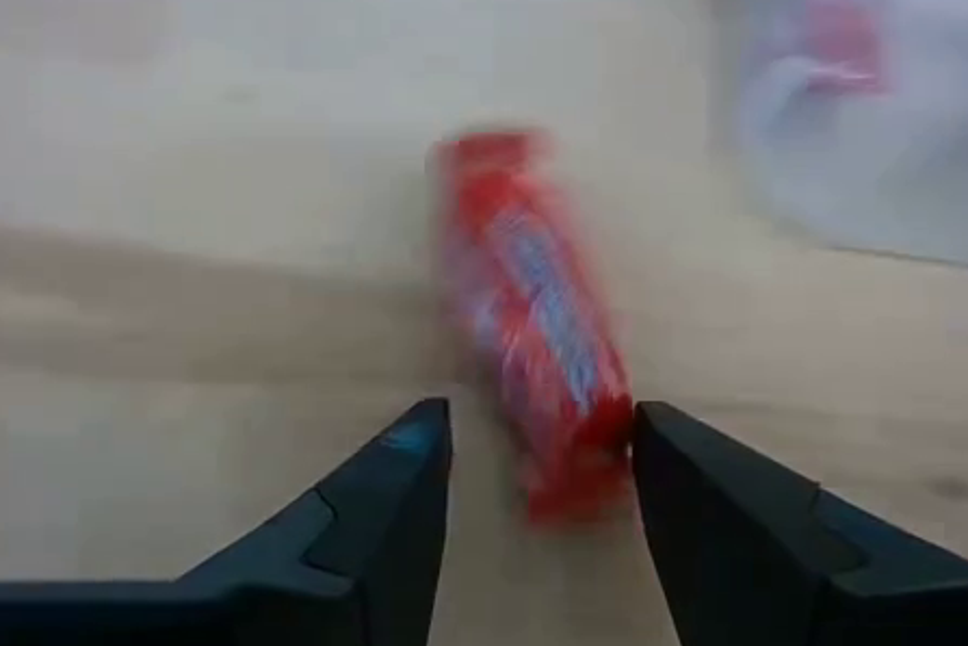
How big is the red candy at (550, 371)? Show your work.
Real size ~ 6.6 cm
Edge pixels: (465, 135), (599, 508)
Size in the image = sqrt((599 - 465)**2 + (508 - 135)**2) = 396 px
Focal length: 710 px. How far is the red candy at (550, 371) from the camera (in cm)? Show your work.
Distance from the camera = focal length * real size / size in the image = 710 * 6.6 / 396 = 11.8 cm
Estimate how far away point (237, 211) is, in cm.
11.8
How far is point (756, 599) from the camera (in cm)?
7.1
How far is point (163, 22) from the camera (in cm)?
12.5
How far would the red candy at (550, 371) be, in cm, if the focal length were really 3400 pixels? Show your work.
Distance from the camera = focal length * real size / size in the image = 3400 * 6.6 / 396 = 56.7 cm
